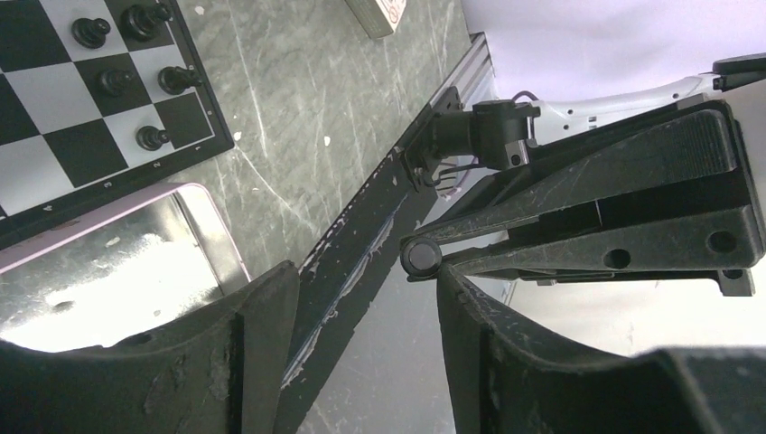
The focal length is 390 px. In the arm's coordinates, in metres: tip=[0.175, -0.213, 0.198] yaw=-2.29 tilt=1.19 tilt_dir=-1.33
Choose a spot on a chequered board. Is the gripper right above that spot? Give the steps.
Chequered board: pixel (75, 163)
Where the gripper would land: (141, 239)
Offset right in the picture ≈ -0.040 m
Offset up in the picture ≈ 0.046 m
Picture right, in the arm's axes = (cos(yaw), sin(yaw)) = (cos(-2.29), sin(-2.29)) = (-0.659, -0.752)
Picture up, in the arm's axes = (-sin(yaw), cos(yaw)) = (0.752, -0.659)
Move = offset right × picture right + offset up × picture up = -0.040 × (-0.659, -0.752) + 0.046 × (0.752, -0.659) = (0.061, 0.000) m
New position = tip + move = (0.175, -0.213) + (0.061, 0.000) = (0.236, -0.213) m
Length of the move = √(0.061² + 0.000²) = 0.061 m
Lined up (within 0.02 m)? 0.061 ≥ 0.02, so no
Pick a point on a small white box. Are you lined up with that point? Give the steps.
Small white box: pixel (376, 23)
Where the gripper would land: (141, 239)
Offset right in the picture ≈ 0.237 m
Offset up in the picture ≈ 0.230 m
Picture right, in the arm's axes = (cos(yaw), sin(yaw)) = (cos(-2.29), sin(-2.29)) = (-0.659, -0.752)
Picture up, in the arm's axes = (-sin(yaw), cos(yaw)) = (0.752, -0.659)
Move = offset right × picture right + offset up × picture up = 0.237 × (-0.659, -0.752) + 0.230 × (0.752, -0.659) = (0.017, -0.330) m
New position = tip + move = (0.175, -0.213) + (0.017, -0.330) = (0.192, -0.543) m
Length of the move = √(0.017² + (-0.330)²) = 0.330 m
Lined up (within 0.02 m)? 0.330 ≥ 0.02, so no
